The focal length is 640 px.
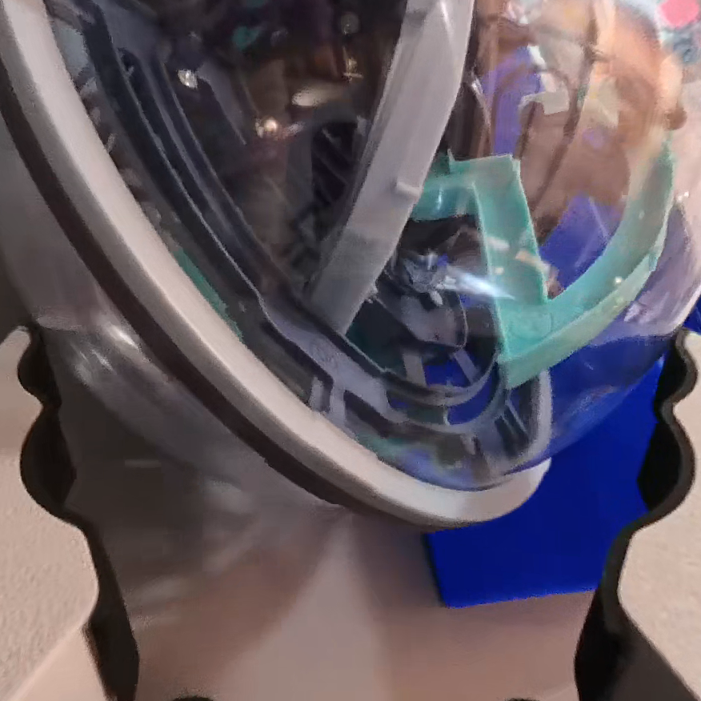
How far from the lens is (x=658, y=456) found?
0.322ft

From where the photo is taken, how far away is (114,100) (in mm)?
86

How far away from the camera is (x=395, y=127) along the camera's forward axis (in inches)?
3.40

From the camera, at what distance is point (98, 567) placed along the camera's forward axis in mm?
74

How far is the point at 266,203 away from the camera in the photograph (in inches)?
3.51

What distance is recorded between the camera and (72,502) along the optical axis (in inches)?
5.95

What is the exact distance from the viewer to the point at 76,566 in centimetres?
7.3
